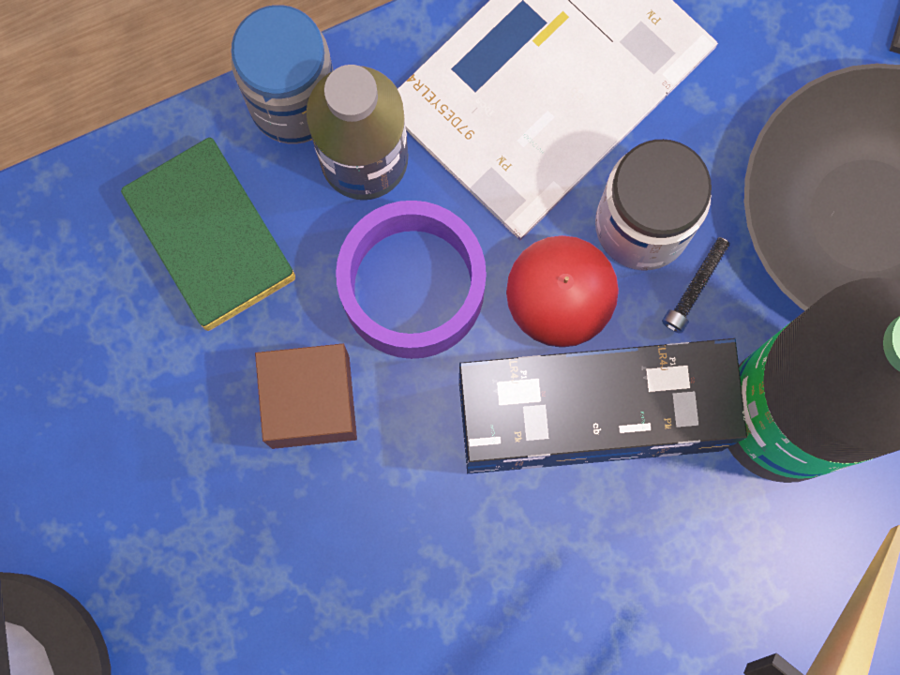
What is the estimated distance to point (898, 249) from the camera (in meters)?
1.06

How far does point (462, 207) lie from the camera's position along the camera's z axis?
1066 millimetres

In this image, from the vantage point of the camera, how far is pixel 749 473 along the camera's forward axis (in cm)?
103.8

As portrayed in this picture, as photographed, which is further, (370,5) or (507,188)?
(370,5)

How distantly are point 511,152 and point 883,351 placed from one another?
371 mm

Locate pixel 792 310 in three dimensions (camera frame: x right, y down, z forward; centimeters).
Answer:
(22.3, -1.7, 105.5)

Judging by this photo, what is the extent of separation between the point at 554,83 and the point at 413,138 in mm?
99

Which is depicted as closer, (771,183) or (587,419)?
(587,419)

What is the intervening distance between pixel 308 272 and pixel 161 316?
0.327 ft

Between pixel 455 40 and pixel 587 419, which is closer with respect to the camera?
pixel 587 419

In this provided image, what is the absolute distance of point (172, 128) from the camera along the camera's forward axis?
3.525ft

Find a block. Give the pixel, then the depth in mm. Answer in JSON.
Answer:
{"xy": [306, 396], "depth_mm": 991}

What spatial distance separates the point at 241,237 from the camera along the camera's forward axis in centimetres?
103.7

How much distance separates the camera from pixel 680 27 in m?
1.07

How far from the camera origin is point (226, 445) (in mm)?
1041

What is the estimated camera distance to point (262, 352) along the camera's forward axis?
99.5cm

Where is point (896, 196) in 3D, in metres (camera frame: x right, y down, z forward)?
(0.293, -0.092, 1.062)

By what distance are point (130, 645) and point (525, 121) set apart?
42.1cm
